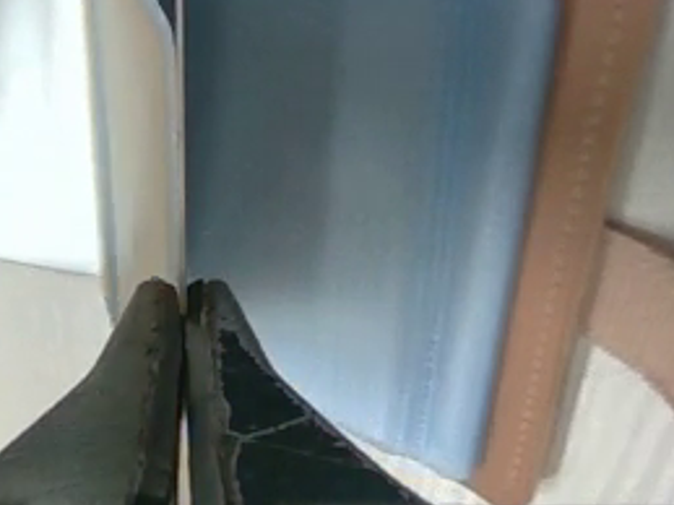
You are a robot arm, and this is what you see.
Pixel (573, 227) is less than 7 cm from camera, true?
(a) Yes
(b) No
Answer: b
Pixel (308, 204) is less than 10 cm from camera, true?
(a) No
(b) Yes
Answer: a
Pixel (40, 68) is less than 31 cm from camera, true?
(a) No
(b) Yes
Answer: b
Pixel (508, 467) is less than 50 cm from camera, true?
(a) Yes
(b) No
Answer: a
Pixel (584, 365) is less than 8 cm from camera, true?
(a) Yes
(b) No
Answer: b
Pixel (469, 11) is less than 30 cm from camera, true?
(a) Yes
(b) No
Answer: a
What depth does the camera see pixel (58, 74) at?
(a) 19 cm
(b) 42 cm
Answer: a
